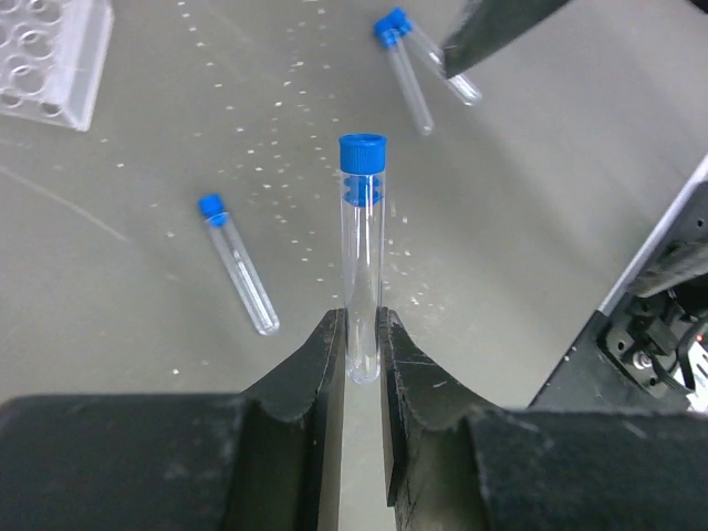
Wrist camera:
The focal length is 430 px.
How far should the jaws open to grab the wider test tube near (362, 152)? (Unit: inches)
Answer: 0.5 in
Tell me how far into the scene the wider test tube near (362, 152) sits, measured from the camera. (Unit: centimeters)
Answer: 11.3 cm
